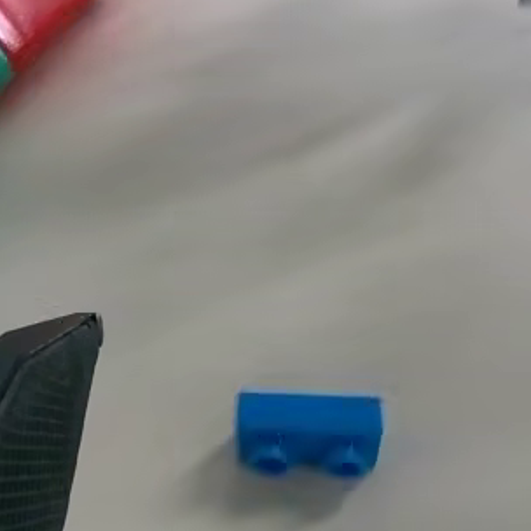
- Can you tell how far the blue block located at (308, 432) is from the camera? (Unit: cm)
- 15.8 cm, roughly.
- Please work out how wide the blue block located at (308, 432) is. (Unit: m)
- That'd be about 0.017 m.
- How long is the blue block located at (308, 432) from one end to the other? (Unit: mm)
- Roughly 34 mm.
